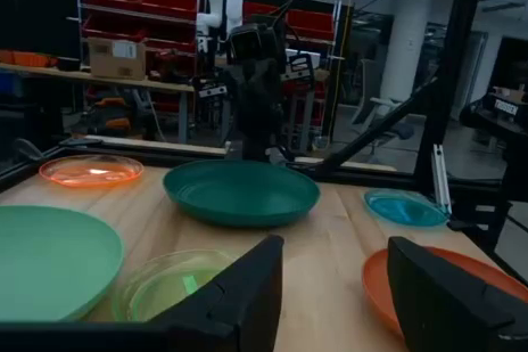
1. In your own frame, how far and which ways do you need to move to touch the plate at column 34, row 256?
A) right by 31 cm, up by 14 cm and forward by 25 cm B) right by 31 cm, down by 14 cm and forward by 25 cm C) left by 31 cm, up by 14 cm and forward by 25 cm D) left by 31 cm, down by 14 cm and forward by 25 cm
D
